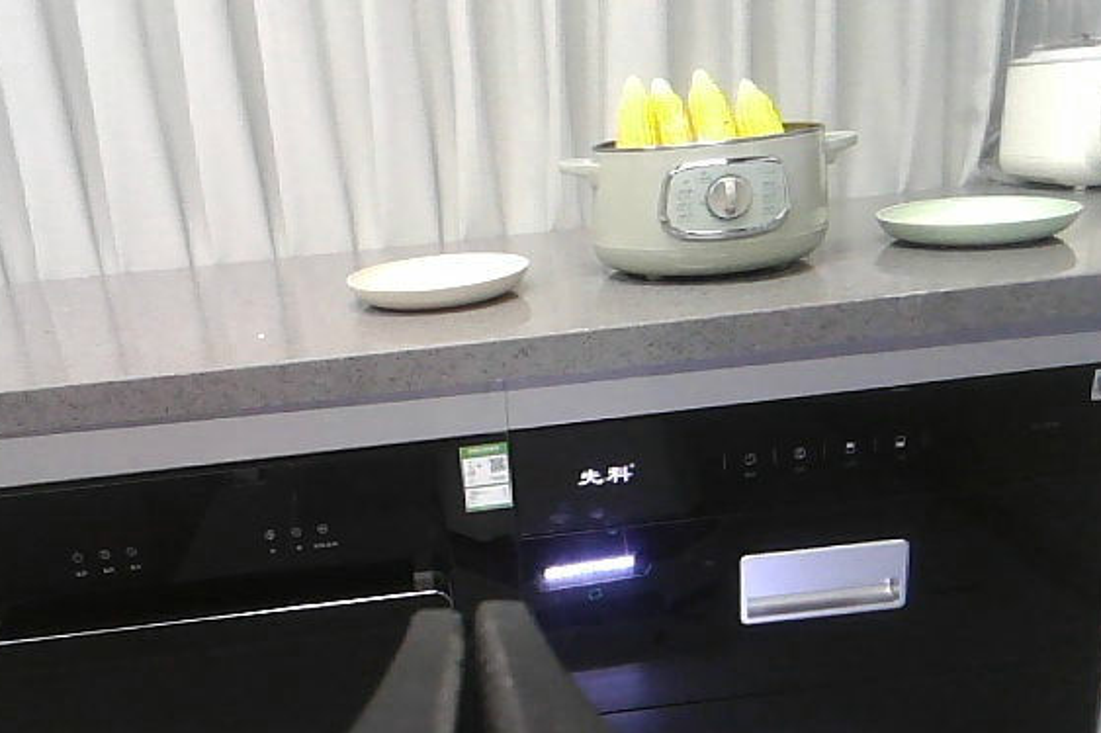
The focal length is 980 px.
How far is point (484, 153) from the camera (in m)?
1.403
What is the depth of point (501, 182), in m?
1.436
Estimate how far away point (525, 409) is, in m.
0.876
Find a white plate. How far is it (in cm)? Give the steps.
Location: (472, 284)
Edges: (355, 290), (524, 271)
Size in pixels = √((524 − 355)² + (290 − 271)²) = 170 px
Physical size ≈ 17.2 cm
Distance from the camera = focal length × physical size / size in pixels = 980 × 17.2 / 170 = 99.2 cm
